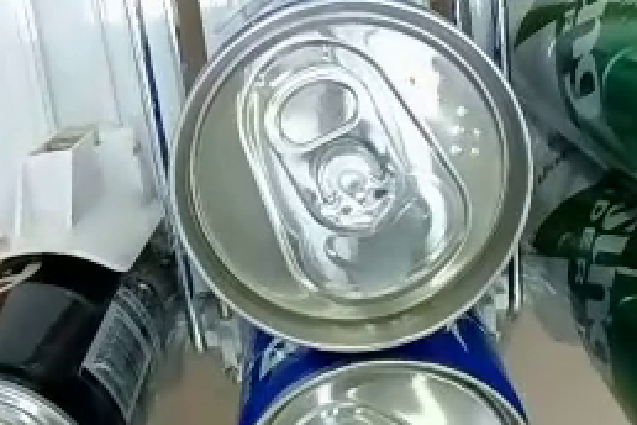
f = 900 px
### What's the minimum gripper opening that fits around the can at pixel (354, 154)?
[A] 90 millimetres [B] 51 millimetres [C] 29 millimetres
B

